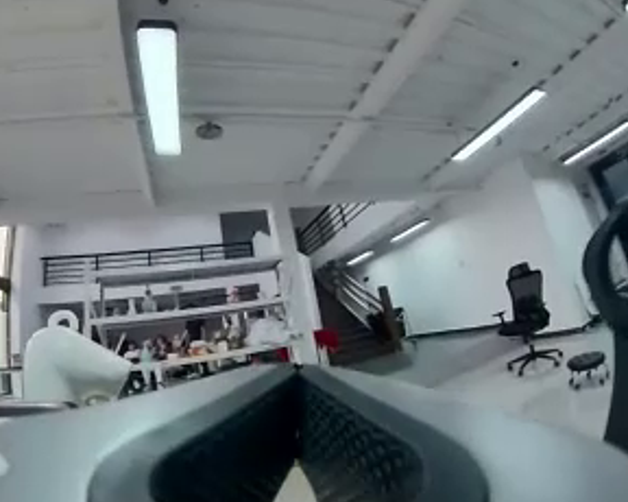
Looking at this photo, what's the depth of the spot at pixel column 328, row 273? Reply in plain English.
The spot at pixel column 328, row 273 sits about 5.47m away.
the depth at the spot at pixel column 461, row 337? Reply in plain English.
Approximately 5.20m.
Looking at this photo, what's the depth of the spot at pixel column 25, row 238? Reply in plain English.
Its depth is about 4.45m.
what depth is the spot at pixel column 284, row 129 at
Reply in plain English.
The camera is 2.76m from the spot at pixel column 284, row 129.
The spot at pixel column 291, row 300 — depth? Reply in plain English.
Somewhere near 3.25m.
